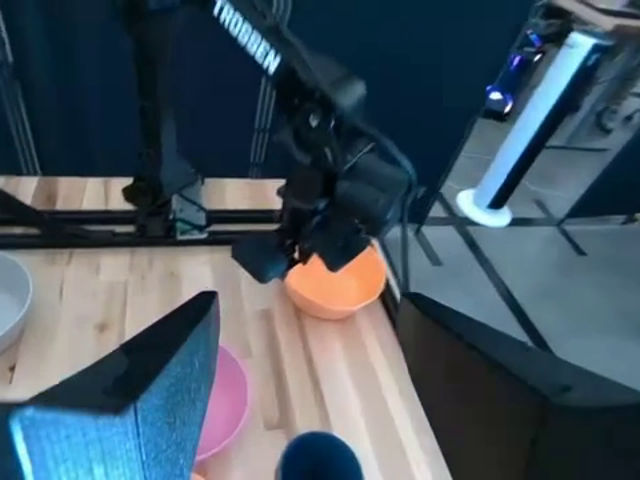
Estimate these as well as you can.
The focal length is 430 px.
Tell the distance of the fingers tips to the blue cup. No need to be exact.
It's 374 millimetres.
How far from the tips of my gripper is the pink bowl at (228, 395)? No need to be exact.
approx 447 millimetres
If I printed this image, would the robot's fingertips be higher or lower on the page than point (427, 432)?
The robot's fingertips are higher in the image.
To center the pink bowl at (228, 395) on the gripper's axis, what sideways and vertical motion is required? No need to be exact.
Move the gripper 63 millimetres left and 300 millimetres down.
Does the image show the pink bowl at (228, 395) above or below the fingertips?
The pink bowl at (228, 395) appears below the fingertips in the image.
